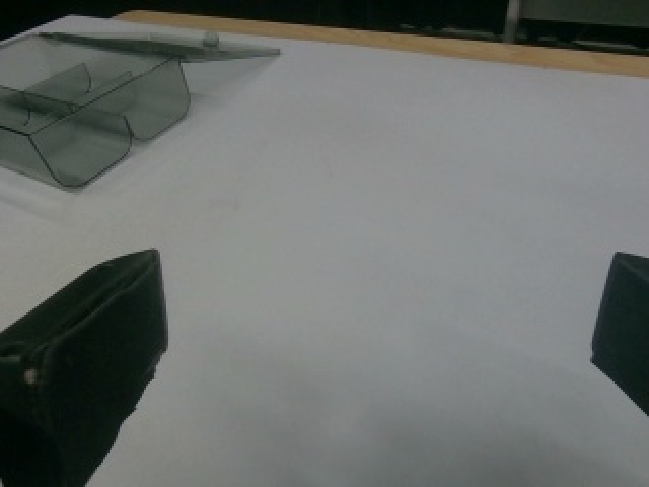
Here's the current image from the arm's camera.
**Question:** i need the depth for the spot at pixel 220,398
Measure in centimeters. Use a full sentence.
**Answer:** The distance between the lens and the spot at pixel 220,398 is 17.1 centimeters.

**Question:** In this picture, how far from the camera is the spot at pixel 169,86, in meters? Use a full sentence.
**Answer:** Relative to the camera, the spot at pixel 169,86 sits at a depth of 0.317 meters.

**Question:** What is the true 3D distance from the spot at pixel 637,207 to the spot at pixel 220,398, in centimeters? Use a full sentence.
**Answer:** The Euclidean distance from the spot at pixel 637,207 to the spot at pixel 220,398 measures 22.7 centimeters.

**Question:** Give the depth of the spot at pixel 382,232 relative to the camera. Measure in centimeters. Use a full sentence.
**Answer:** The camera sees the spot at pixel 382,232 at a depth of 23.1 centimeters.

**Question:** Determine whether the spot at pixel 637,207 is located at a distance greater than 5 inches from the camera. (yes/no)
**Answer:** Yes.

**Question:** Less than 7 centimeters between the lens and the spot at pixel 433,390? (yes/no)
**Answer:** No.

